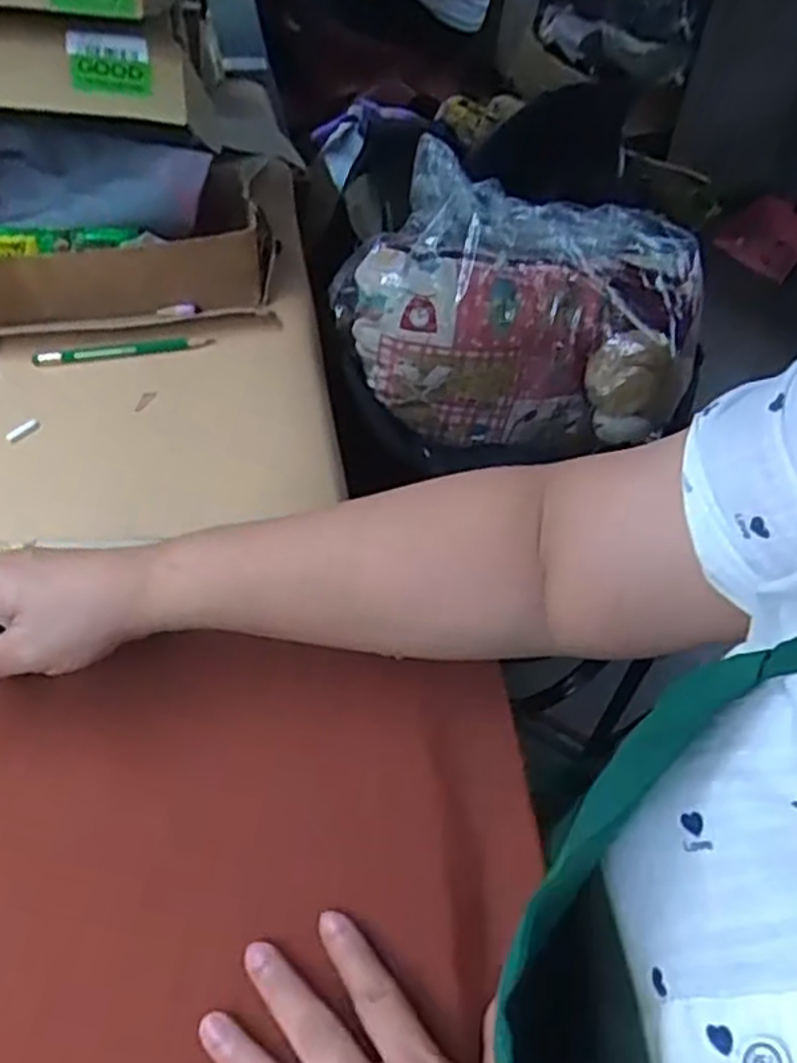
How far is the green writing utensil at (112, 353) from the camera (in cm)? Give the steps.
Opposite edges: (31, 360), (213, 340)
Real size: about 12.6 cm
Size in the image = sqrt((213 - 31)^2 + (360 - 340)^2) = 183 px
Focal length: about 830 px
Distance = focal length * real size / size in the image = 830 * 12.6 / 183 = 57.1 cm
